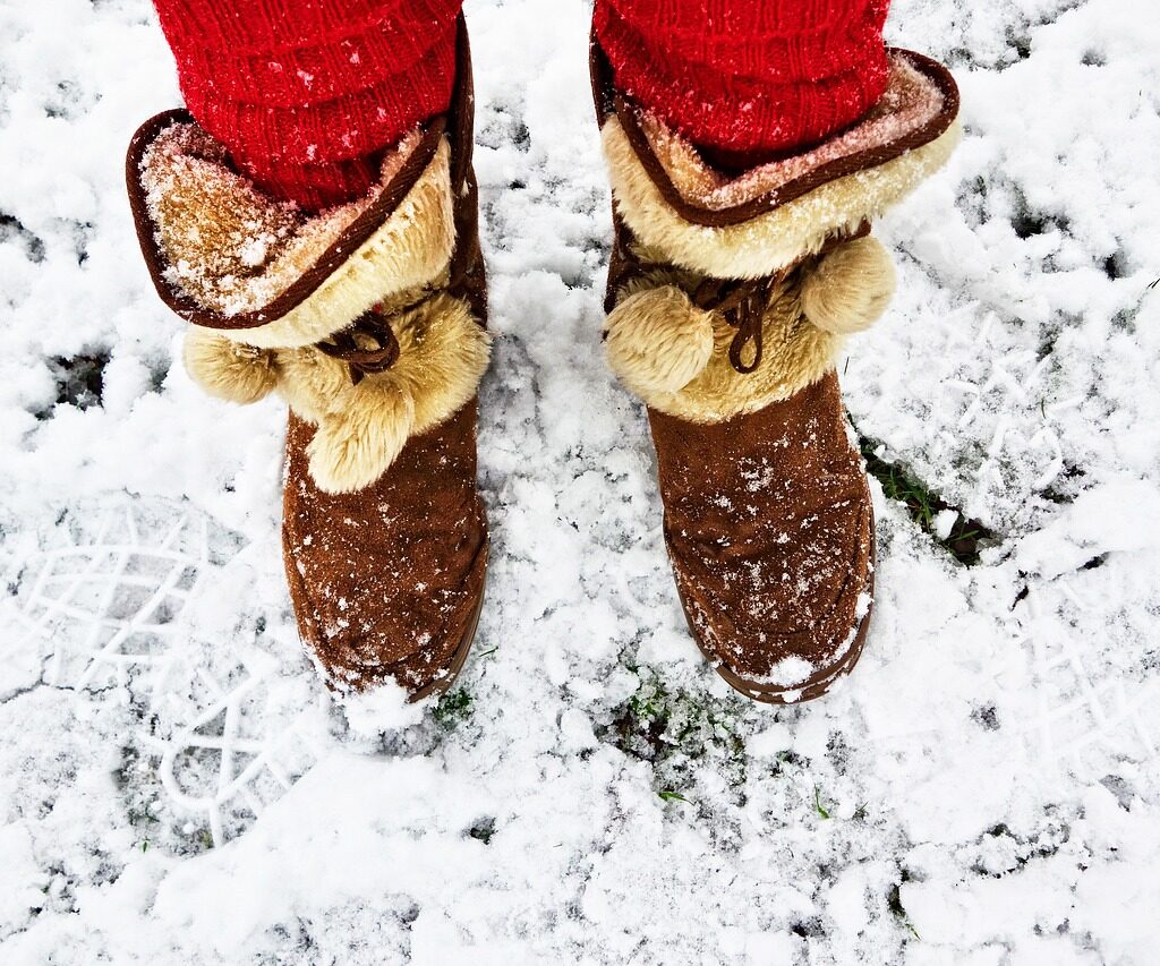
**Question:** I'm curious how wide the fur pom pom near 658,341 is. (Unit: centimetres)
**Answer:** 5 centimetres

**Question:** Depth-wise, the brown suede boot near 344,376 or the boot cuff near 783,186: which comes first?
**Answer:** the boot cuff

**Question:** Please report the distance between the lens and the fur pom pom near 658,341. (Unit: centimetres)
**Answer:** 53 centimetres

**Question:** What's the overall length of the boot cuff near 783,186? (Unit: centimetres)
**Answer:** 14 centimetres

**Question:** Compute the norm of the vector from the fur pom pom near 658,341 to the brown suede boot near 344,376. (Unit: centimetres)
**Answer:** 15 centimetres

